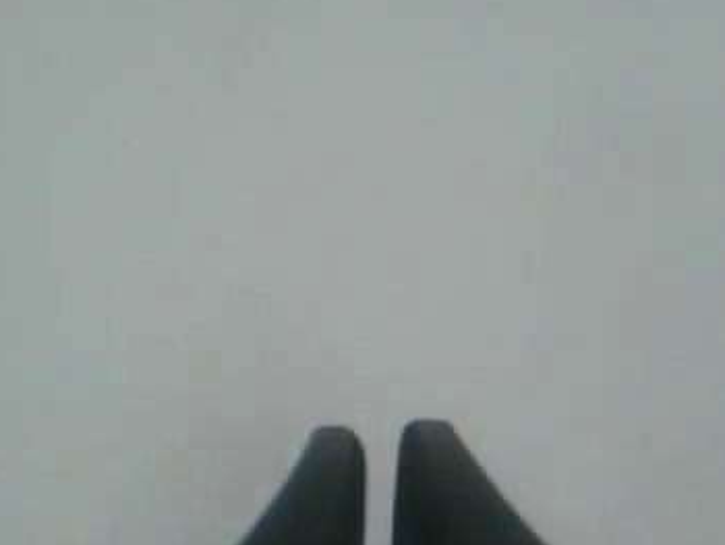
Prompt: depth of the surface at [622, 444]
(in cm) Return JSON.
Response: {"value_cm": 63.8}

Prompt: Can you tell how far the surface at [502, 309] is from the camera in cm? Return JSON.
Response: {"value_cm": 63.4}

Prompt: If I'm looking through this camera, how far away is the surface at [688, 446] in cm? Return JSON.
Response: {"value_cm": 63.8}

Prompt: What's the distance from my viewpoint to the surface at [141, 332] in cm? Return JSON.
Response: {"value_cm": 63.3}

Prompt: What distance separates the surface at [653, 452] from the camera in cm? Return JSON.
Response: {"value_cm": 63.8}

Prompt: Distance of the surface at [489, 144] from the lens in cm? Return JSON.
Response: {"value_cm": 63.0}

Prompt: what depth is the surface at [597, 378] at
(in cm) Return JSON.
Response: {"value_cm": 63.6}

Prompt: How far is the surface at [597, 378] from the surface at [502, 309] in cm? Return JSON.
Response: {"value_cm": 7.4}

